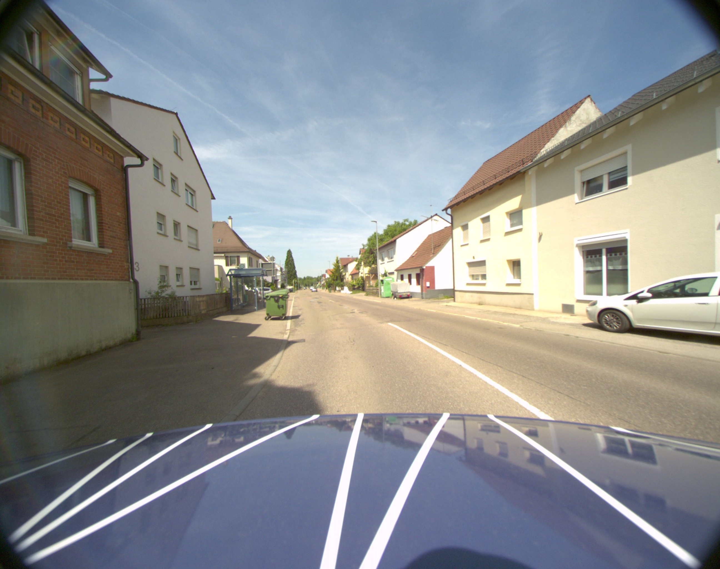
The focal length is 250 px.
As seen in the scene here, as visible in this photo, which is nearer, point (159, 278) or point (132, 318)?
point (132, 318)

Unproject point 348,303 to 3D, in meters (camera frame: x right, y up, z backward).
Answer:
(-1.09, -1.35, -20.76)

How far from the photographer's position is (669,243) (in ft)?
22.7

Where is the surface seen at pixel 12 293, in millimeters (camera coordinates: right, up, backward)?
(-6031, -103, -4368)

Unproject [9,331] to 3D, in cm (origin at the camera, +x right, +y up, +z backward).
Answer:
(-600, -75, -430)

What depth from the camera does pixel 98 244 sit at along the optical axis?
640 centimetres

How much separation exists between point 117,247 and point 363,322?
26.8 feet

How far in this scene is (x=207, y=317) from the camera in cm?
1280

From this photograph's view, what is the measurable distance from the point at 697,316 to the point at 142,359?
12.3m

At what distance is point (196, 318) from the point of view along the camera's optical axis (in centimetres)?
1156

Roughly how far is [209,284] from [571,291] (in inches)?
844

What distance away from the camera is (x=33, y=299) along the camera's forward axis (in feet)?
15.4

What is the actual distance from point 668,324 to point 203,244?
2239 centimetres

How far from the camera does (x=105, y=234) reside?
6603 mm

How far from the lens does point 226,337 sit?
8709 millimetres

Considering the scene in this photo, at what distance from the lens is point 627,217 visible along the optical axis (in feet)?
25.6

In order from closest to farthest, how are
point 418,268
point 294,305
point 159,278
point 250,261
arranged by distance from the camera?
1. point 159,278
2. point 418,268
3. point 294,305
4. point 250,261

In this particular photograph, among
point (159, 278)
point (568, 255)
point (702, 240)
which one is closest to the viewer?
point (702, 240)

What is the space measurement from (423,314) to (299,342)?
6.89 m

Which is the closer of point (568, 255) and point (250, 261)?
point (568, 255)

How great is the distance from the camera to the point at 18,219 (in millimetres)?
4697

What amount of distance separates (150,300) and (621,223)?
18.4 metres

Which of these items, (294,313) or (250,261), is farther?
(250,261)
